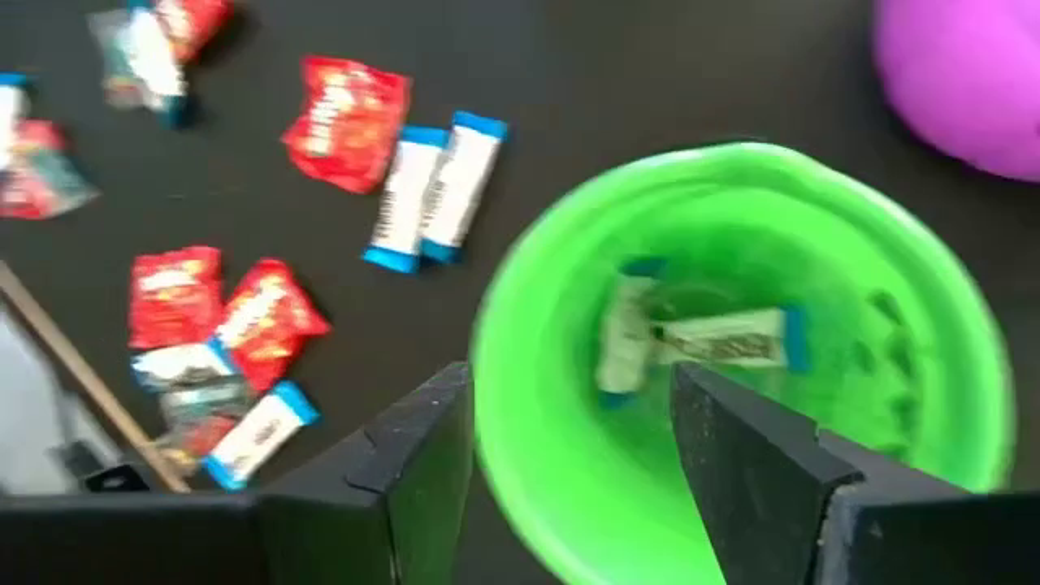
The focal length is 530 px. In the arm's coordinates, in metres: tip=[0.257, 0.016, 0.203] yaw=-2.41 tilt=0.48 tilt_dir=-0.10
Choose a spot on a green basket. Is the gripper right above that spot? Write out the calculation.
Green basket: pixel (774, 234)
Where the gripper would land: (664, 323)
Offset right in the image ≈ 0.050 m
Offset up in the image ≈ 0.042 m
Image right, in the arm's axes = (cos(yaw), sin(yaw)) = (cos(-2.41), sin(-2.41)) = (-0.744, -0.668)
Image up, in the arm's axes = (-sin(yaw), cos(yaw)) = (0.668, -0.744)
Move = offset right * image right + offset up * image up = 0.050 * (-0.744, -0.668) + 0.042 * (0.668, -0.744) = (-0.009, -0.065) m
Target = tip + move = (0.257, 0.016) + (-0.009, -0.065) = (0.248, -0.049) m
Distance to move = sqrt((-0.009)^2 + (-0.065)^2) = 0.066 m
Lined up (within 0.02 m)? 0.066 >= 0.02, so no
